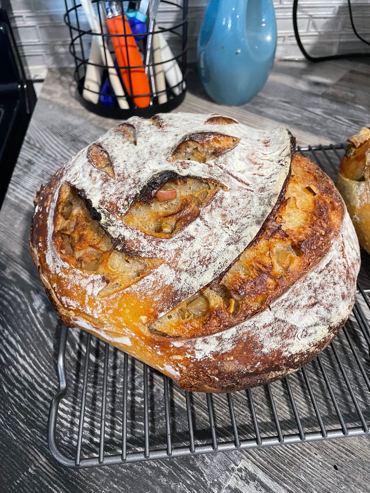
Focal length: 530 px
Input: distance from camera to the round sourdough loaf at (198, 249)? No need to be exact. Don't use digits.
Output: Thirty-six centimetres.
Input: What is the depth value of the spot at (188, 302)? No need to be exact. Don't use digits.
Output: Thirty-six centimetres.
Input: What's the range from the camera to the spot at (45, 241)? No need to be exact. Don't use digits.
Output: Forty centimetres.
